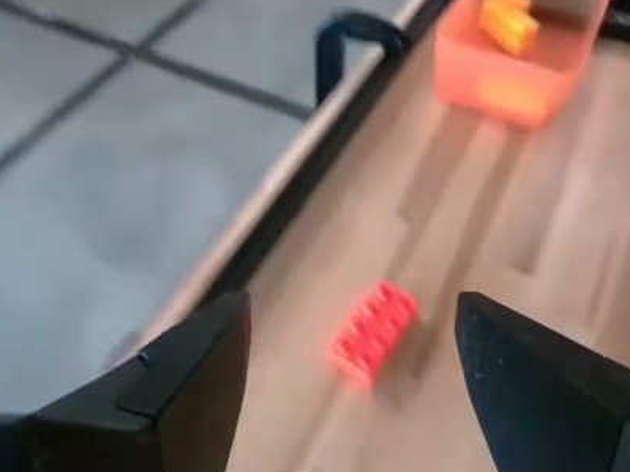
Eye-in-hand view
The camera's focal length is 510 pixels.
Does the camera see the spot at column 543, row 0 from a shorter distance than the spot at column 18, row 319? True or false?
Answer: true
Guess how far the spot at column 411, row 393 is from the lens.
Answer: 33 cm
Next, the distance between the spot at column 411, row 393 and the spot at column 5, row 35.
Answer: 249 cm
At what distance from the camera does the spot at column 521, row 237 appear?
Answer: 40 cm
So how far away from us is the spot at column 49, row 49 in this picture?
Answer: 209 cm
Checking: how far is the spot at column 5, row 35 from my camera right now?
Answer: 216 cm
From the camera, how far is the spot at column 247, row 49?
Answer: 202 cm
